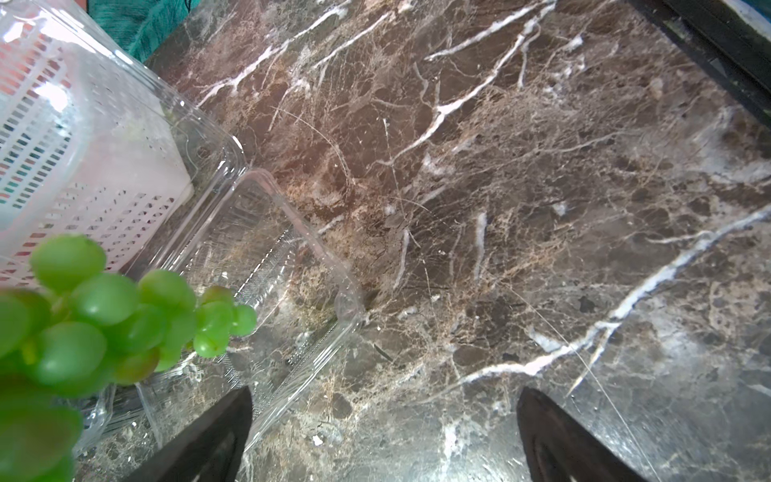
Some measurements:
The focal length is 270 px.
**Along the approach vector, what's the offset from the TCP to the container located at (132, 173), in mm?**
162 millimetres

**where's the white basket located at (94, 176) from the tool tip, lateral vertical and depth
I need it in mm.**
213 millimetres to the left; 43 millimetres up; 136 millimetres forward

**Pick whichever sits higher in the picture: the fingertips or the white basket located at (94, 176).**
the white basket located at (94, 176)

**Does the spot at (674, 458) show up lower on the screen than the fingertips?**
yes

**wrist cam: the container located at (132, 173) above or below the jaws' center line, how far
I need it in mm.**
40 millimetres up

